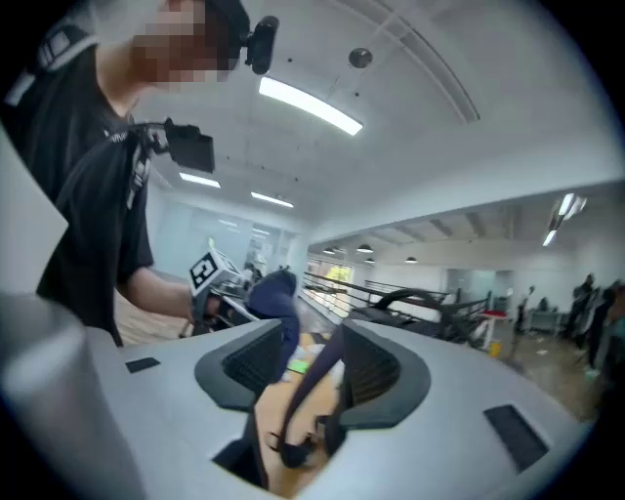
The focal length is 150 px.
The range from the camera to the spot at (x=200, y=241) is 410 centimeters.
Looking through the camera, the spot at (x=285, y=330) is about 19 centimeters away.
When the spot at (x=306, y=205) and the spot at (x=201, y=305) are compared by camera distance, the farther is the spot at (x=306, y=205).
The front-to-back separation from the spot at (x=417, y=140) back to the spot at (x=278, y=149) is 116 centimeters.
Looking through the camera, the spot at (x=273, y=206) is about 513 centimeters away.
